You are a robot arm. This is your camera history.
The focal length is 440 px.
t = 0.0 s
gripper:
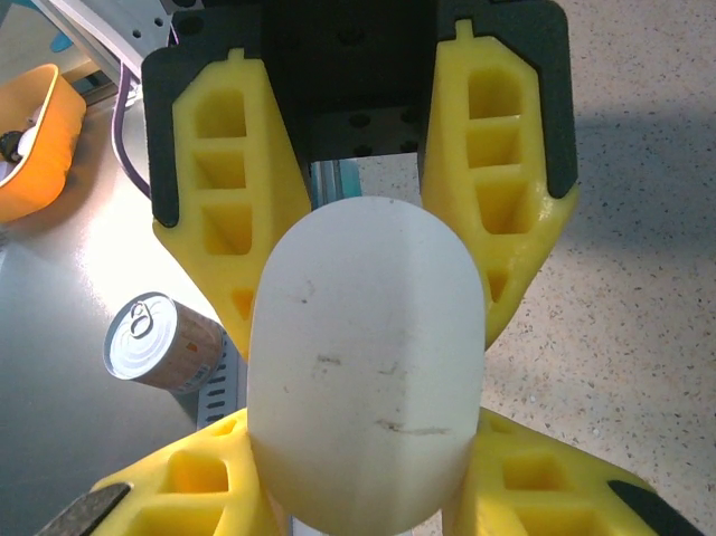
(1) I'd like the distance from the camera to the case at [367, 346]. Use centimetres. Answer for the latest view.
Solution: 7.1
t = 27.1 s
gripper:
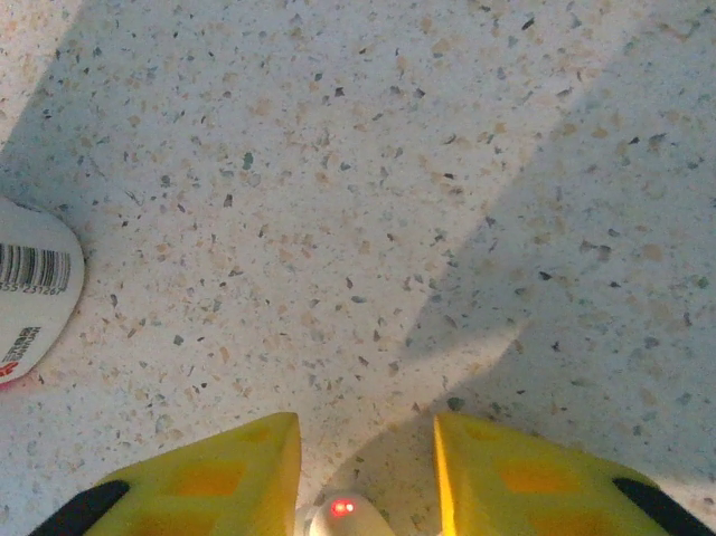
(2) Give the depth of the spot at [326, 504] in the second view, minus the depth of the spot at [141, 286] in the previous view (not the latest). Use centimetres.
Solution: -37.3
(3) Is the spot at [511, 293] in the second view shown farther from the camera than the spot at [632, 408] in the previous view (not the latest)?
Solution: nope
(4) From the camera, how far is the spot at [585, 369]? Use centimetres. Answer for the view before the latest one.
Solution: 29.2
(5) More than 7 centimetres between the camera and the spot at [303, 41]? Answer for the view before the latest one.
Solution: yep
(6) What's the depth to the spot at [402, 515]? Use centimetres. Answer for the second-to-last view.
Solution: 7.3
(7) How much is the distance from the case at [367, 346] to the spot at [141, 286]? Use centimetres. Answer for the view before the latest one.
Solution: 46.6
